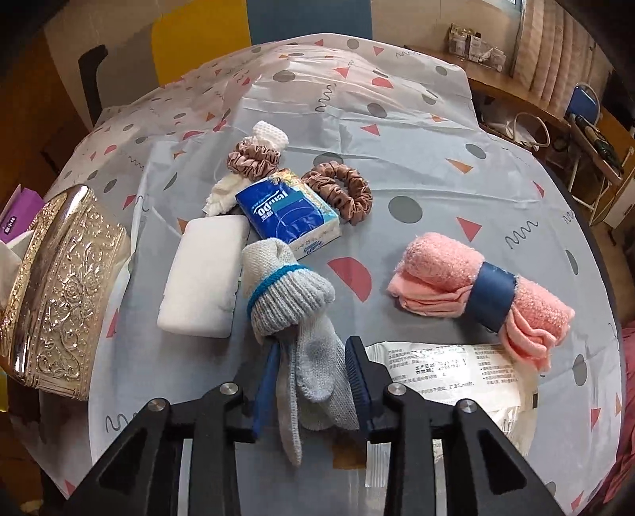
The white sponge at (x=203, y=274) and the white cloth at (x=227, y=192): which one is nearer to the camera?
The white sponge.
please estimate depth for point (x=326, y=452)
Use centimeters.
~11.8 cm.
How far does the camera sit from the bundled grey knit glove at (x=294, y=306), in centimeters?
~10.5 cm.
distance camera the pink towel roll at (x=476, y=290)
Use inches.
~4.6 in.
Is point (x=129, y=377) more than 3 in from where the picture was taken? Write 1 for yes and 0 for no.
1
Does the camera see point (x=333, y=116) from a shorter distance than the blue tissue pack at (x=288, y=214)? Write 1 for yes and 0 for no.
0
